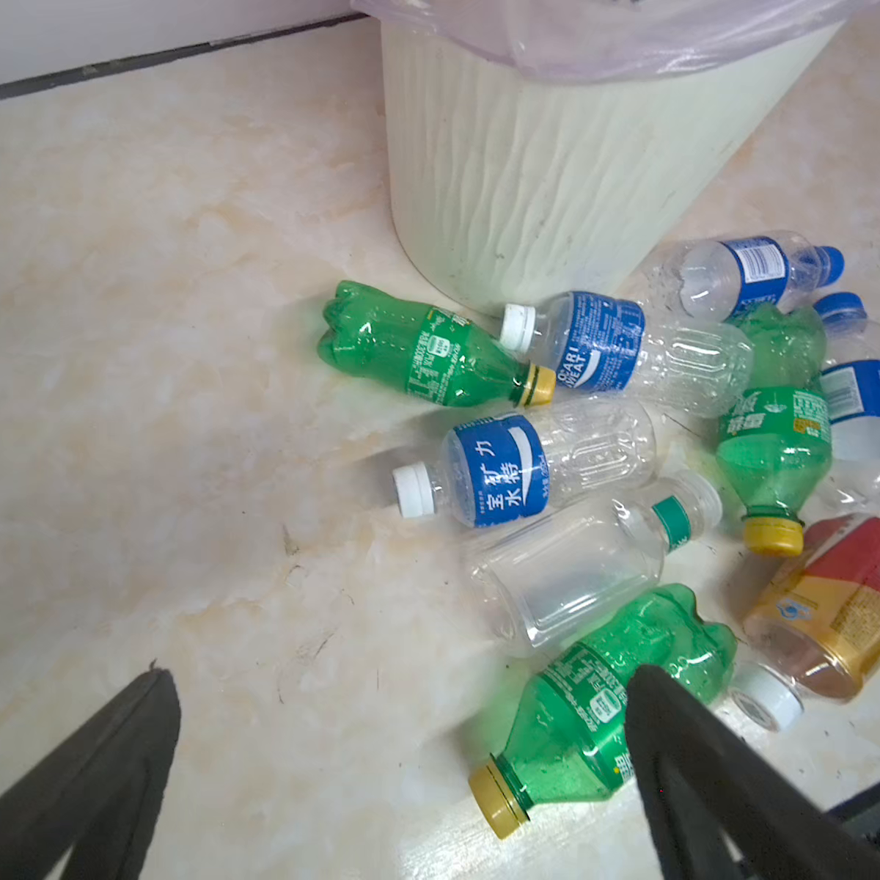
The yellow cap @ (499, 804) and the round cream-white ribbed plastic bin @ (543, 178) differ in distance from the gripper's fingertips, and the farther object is the round cream-white ribbed plastic bin.
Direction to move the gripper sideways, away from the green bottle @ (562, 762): left.
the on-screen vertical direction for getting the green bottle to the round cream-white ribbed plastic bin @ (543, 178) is up
